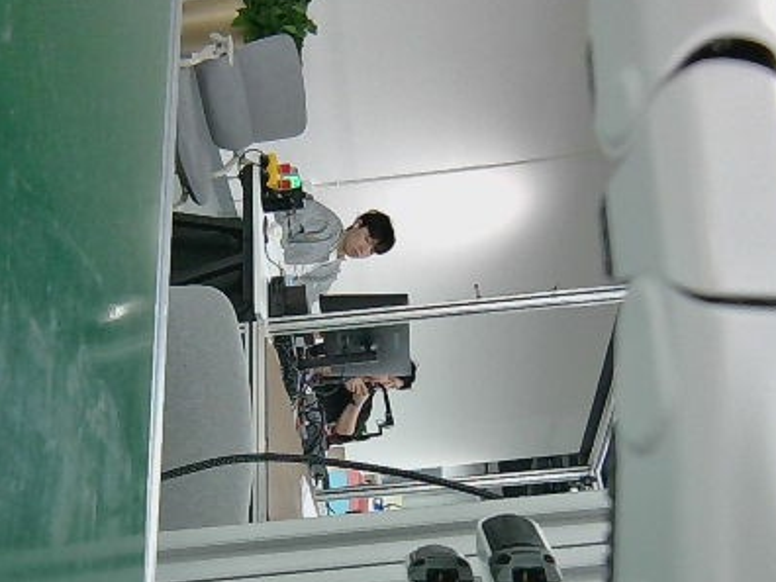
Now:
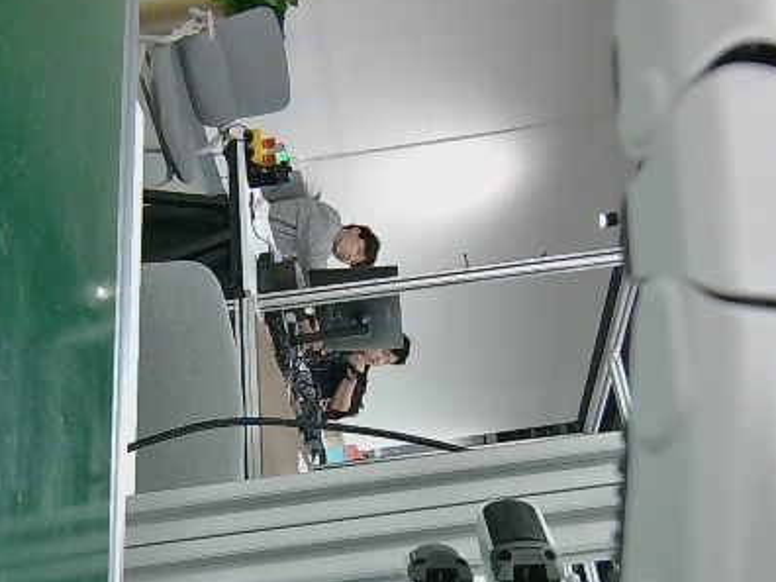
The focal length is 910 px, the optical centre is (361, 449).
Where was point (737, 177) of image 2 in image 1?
moved
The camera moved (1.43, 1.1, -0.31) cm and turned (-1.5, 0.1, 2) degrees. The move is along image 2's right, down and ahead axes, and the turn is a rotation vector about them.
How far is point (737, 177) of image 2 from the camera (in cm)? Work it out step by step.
Match in image 1: it moved, so can't triangulate
Depth by eye ≈ 7.2 cm
